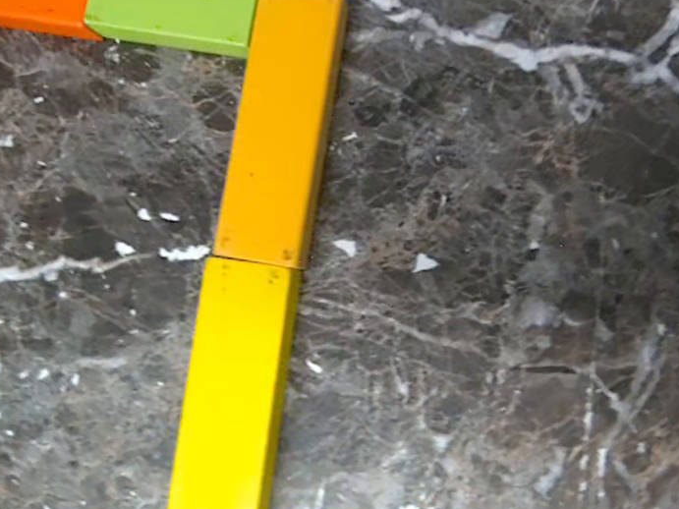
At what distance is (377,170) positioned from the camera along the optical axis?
0.23 meters

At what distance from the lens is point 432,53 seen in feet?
0.76

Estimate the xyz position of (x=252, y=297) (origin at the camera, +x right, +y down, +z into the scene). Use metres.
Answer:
(-0.027, 0.012, 0.227)

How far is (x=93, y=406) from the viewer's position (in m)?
0.25

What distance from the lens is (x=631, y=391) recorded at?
0.702 feet

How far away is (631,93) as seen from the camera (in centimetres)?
21.7

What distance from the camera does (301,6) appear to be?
0.23 m

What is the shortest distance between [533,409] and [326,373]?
0.07 meters

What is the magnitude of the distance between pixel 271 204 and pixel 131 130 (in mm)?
66

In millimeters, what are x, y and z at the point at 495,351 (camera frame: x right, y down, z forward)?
(54, 31, 224)

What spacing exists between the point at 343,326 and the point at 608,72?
12.5 cm

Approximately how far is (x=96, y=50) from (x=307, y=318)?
12.3cm

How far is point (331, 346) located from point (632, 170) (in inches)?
4.69

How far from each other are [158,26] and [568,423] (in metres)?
0.19

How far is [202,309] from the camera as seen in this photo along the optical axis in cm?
23.1

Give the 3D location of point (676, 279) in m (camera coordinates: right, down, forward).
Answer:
(0.115, 0.008, 0.212)

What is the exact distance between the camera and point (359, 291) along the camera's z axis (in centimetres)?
23.4

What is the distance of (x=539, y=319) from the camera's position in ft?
0.73
